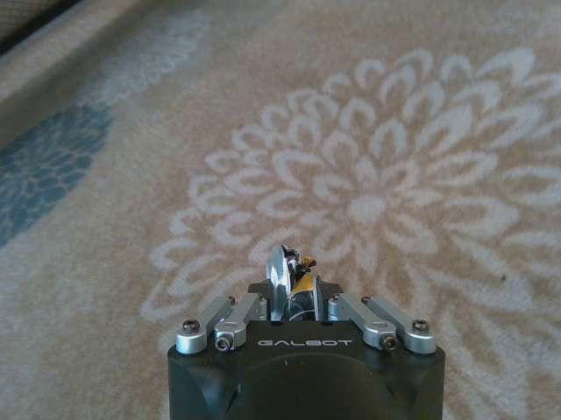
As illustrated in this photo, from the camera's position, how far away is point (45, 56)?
1083mm

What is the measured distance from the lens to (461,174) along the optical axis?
0.281 metres

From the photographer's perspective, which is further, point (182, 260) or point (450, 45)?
point (450, 45)

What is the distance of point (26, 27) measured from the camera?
1.357 metres

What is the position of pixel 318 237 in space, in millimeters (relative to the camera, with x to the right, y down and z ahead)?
(36, 22, 297)

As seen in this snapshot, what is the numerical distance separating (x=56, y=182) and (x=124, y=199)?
189 mm

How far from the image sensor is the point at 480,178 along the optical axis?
0.890ft

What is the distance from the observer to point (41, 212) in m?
0.509

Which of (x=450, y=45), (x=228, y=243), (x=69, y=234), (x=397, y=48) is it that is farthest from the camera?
(x=69, y=234)

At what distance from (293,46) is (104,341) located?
0.456m

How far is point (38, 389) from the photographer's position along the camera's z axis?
316mm

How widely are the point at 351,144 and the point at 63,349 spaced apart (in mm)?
350

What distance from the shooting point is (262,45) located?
1.808 ft

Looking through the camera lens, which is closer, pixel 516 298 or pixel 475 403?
pixel 475 403

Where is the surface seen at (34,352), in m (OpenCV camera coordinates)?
(-0.245, 0.143, 0.345)

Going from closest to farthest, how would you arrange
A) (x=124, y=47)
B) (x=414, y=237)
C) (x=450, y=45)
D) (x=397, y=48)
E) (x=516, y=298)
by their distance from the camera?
(x=516, y=298) → (x=414, y=237) → (x=450, y=45) → (x=397, y=48) → (x=124, y=47)

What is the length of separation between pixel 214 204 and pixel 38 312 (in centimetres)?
23.2

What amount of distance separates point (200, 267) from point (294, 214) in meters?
0.103

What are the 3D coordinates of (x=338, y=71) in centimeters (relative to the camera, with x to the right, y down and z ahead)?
(7.9, -17.8, 43.1)

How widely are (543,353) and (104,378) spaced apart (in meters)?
0.325

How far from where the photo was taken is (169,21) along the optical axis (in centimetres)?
80.9

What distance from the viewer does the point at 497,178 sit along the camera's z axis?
26.6 cm

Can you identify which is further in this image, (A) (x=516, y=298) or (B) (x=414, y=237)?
(B) (x=414, y=237)
